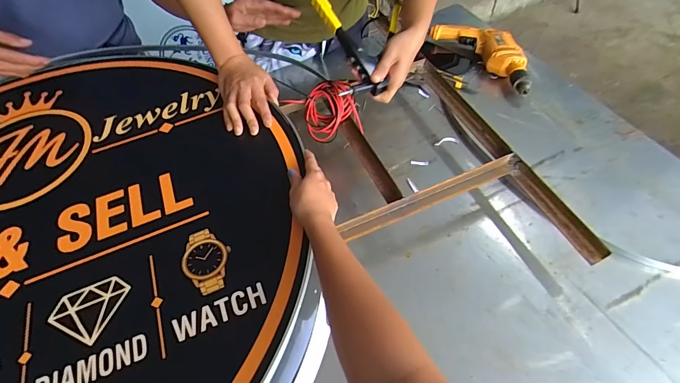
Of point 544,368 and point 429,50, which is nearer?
point 544,368

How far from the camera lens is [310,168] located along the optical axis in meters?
0.558

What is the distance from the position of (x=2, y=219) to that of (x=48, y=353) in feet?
0.876

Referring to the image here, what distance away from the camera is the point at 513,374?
1.776 ft

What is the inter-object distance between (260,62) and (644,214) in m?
0.949

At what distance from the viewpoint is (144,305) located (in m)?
0.480

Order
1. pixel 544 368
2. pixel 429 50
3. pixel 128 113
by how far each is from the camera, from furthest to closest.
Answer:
1. pixel 429 50
2. pixel 128 113
3. pixel 544 368

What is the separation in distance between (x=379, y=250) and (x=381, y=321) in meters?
0.362

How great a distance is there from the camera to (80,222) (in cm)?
56.8

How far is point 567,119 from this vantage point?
90.4 cm

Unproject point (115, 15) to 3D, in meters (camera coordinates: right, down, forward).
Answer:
(-0.559, -0.438, 0.902)

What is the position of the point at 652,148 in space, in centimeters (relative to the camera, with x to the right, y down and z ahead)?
(70.9, -9.8, 82.0)

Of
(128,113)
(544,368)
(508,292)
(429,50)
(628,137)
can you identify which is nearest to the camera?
(544,368)

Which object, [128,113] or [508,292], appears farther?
[128,113]

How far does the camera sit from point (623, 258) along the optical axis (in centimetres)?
68.3

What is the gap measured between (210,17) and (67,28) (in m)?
0.390

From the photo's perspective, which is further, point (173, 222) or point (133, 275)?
point (173, 222)

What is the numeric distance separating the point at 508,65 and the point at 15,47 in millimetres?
1067

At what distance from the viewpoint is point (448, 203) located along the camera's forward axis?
0.714 meters

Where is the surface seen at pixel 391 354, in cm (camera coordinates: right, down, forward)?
(4.4, 13.9, 30.8)

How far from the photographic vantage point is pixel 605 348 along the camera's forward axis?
0.558 m

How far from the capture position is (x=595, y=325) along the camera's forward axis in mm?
586

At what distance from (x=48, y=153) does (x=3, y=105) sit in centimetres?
21.2
